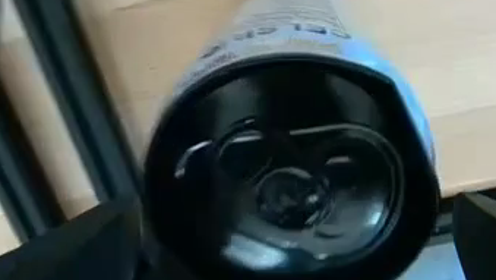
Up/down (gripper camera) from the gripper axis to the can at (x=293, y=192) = up
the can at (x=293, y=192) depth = 0.09m
